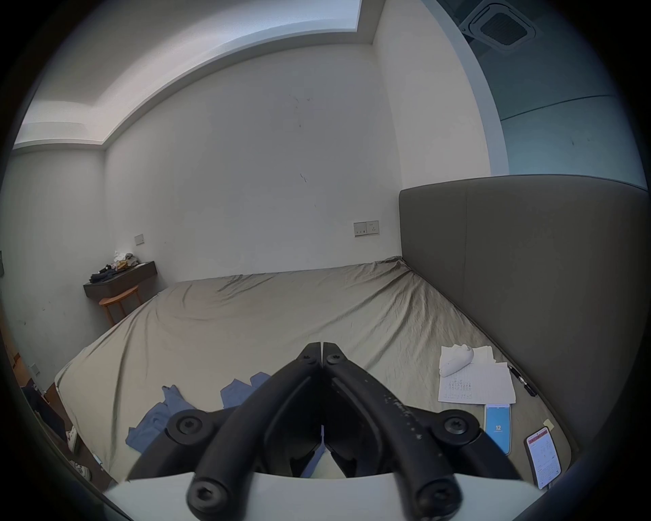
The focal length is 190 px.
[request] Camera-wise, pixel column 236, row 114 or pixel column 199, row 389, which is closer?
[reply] pixel column 199, row 389
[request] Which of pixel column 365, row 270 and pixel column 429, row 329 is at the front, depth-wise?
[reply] pixel column 429, row 329
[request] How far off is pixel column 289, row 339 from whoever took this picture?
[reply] 65.5 centimetres
